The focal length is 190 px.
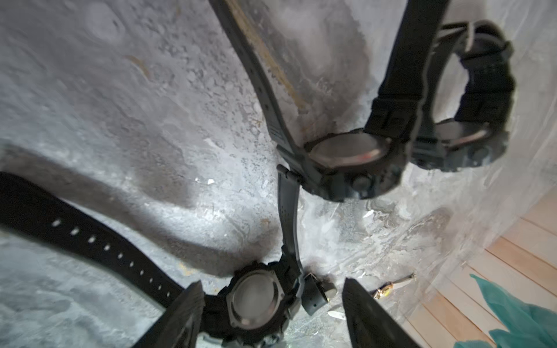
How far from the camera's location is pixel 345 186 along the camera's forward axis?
0.267 ft

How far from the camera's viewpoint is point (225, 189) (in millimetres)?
115

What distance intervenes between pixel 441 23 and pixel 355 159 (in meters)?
0.064

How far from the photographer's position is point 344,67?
108mm

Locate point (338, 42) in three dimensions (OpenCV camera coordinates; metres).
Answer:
(0.033, -0.065, 0.100)

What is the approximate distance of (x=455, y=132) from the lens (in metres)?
0.129

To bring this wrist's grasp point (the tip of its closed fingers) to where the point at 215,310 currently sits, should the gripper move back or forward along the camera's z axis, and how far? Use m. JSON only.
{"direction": "forward", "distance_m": 0.031}

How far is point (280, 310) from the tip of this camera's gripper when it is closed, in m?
0.040

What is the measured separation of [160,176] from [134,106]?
0.032 metres

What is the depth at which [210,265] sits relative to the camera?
140 mm

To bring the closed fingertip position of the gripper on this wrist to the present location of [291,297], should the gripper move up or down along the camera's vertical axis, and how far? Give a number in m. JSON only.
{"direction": "down", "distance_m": 0.022}

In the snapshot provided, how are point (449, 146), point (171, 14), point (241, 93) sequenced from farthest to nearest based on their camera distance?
point (449, 146) > point (241, 93) > point (171, 14)

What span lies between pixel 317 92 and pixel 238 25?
50 mm

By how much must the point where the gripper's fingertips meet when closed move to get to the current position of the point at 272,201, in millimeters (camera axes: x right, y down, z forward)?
(-1, -35, 39)

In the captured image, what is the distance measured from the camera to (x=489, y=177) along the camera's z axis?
0.904 feet

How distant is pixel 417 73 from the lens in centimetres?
9.0

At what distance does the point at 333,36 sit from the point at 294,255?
0.386ft

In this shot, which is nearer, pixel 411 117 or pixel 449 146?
pixel 411 117

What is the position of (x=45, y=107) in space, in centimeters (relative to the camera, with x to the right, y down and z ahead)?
(-8.1, -2.4, 6.9)

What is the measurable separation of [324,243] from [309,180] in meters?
0.120

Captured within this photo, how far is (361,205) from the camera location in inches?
7.12

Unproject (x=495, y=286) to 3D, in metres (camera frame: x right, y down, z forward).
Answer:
(0.624, 0.283, 0.546)

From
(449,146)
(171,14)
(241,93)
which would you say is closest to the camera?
(171,14)

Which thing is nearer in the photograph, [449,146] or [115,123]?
[115,123]

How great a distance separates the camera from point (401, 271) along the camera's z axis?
0.325 m

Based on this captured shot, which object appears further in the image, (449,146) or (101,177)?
(449,146)

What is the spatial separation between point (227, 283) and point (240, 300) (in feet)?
0.102
